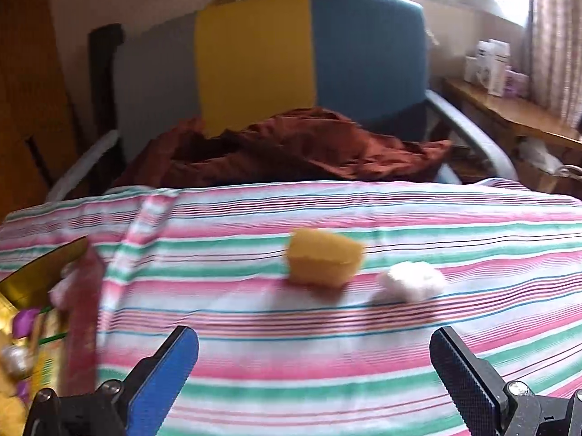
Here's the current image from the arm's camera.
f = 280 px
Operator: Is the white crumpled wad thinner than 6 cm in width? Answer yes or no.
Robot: Yes
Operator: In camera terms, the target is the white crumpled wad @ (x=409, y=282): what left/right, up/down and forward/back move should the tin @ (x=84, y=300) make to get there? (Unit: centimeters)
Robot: right 34.0, up 2.5, forward 2.2
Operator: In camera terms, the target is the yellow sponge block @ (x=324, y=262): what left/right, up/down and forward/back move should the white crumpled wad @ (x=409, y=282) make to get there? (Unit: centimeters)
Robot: left 8.0, up 1.9, forward 0.3
